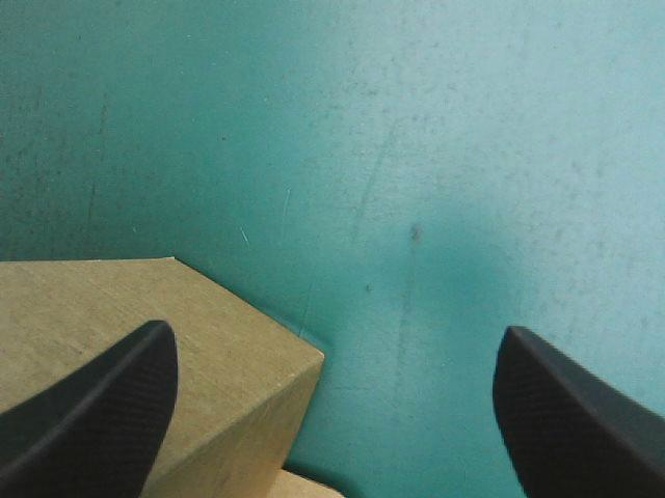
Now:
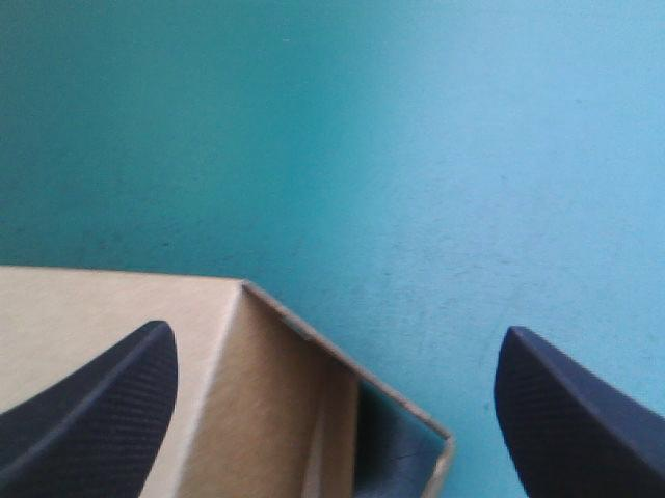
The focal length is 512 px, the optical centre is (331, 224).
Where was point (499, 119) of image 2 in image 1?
out of view
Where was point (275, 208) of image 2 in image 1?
[62, 71]
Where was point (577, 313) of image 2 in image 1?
[468, 150]
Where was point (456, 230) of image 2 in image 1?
[301, 59]
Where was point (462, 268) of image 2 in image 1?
[315, 113]
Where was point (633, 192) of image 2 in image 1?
out of view
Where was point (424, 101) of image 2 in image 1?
out of view
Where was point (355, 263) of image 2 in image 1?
[178, 131]
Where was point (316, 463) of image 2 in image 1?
hidden
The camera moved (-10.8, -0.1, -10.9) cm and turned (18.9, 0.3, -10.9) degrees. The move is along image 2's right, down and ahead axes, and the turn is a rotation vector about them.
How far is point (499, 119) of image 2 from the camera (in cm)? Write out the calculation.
Match in image 1: out of view, so can't triangulate
Estimated depth ≈ 42.9 cm
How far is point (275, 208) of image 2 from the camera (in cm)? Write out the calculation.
Match in image 1: (62, 71)
Lens distortion: small
Corrected for the turn = (62, 71) rotated by (-18.9, -0.3, 10.9) degrees = (90, 198)
Parallax in x = 90 - 275 = -185 px
Pixels from centre = 90 - 331 = -241 px
Depth = (focal length × move right - pixels from centre × move ahead) / parallax = (512 × (-10.8) - (-241) × (-10.9)) / (-185) = (-5529.6 - 2626.9) / (-185) = -8156.5 / (-185) = 44.1 cm
